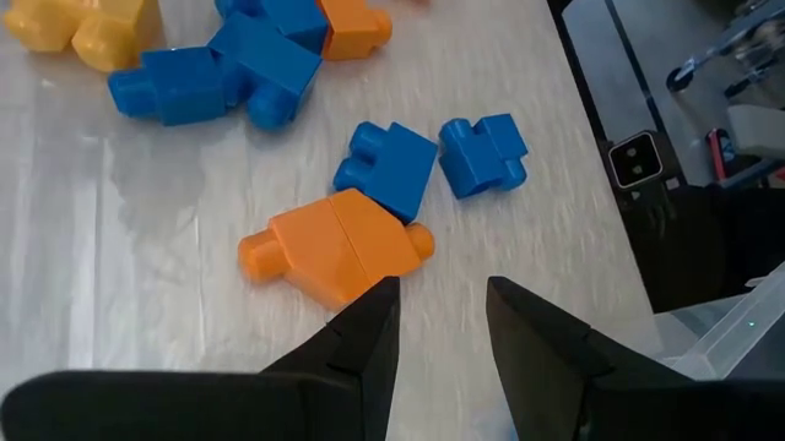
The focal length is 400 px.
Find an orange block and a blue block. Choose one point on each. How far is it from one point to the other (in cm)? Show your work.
Orange block: at (361, 25), depth ≈ 29.8 cm
Blue block: at (388, 164), depth ≈ 26.4 cm
Offset across the image ≈ 11.3 cm
Depth offset = 29.8 − 26.4 = 3.4 cm
Distance = √(offset across the image² + depth offset²) = √(11.3² + 3.4²) = 11.8 cm
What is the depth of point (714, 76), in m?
2.314
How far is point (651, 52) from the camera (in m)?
2.162
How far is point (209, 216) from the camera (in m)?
0.243
